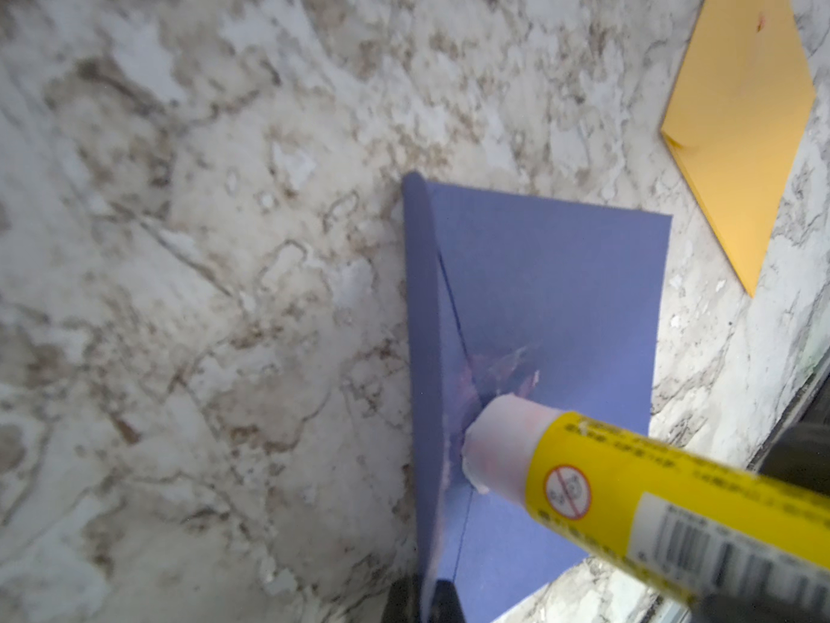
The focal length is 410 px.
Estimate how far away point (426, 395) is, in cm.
8.8
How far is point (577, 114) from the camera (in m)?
0.110
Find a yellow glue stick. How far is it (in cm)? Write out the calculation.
Location: (703, 527)
Opposite edges: (716, 591), (755, 474)
Span in the image = √((755 − 716)² + (591 − 474)²) = 123 px
Physical span ≈ 1.7 cm
Depth = focal length × physical span ÷ span in the image = 410 × 1.7 ÷ 123 = 5.7 cm
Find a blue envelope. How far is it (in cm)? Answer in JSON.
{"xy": [535, 278], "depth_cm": 10.3}
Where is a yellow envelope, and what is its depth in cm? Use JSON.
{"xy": [743, 90], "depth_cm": 16.0}
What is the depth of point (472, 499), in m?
0.099
